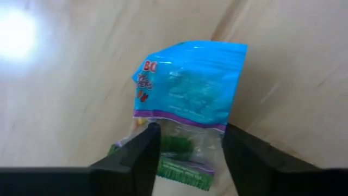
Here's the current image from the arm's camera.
Looking at the wrist feed, should the fingers be moved up or down to point at the teal packet located at x=188, y=103? Answer: up
How far to the side of the end effector does the teal packet located at x=188, y=103 lie? Answer: 0.004 m left
